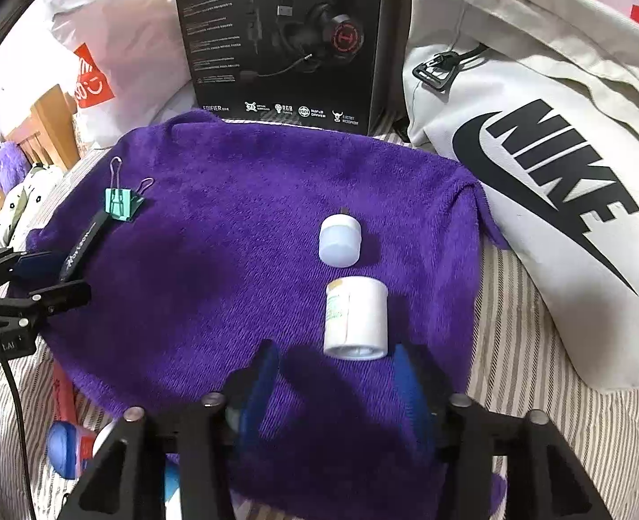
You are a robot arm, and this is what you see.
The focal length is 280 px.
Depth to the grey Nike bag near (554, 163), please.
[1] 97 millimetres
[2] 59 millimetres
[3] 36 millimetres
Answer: 1
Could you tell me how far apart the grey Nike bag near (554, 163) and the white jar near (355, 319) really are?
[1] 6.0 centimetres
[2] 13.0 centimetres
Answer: 2
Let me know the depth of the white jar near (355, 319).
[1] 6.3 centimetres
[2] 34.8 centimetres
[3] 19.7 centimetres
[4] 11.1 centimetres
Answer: 4
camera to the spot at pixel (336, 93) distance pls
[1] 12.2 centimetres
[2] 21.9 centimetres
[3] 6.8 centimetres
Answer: 2
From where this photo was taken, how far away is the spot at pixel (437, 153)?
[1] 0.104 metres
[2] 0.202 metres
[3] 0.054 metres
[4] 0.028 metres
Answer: 2
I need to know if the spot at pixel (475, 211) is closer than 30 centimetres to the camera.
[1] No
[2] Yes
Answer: 2
